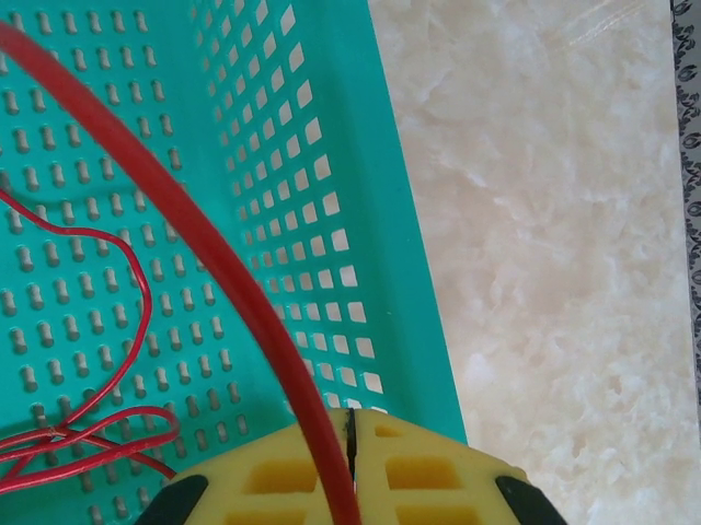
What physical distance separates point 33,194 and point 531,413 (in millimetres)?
273

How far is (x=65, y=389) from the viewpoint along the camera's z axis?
0.168m

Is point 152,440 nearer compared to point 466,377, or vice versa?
point 152,440

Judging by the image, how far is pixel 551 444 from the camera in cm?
25.8

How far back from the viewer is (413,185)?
0.231 metres

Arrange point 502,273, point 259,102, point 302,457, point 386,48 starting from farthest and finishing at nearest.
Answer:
point 502,273
point 386,48
point 259,102
point 302,457

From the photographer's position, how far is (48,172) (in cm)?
16.9

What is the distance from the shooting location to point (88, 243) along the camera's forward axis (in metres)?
0.173

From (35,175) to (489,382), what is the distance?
0.784 feet

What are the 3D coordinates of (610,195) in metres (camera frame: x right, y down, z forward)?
(0.173, -0.048, 0.284)

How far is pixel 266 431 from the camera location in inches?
7.60

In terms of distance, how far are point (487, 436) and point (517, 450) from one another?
23 mm

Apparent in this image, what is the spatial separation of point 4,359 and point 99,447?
49 mm

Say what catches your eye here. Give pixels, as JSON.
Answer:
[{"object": "red cable", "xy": [220, 263]}]

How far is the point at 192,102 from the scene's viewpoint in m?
0.185

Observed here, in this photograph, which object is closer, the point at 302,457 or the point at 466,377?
the point at 302,457

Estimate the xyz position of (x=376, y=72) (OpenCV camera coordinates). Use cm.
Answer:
(0.6, -4.9, 10.8)

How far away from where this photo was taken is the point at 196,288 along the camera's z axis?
0.187 meters
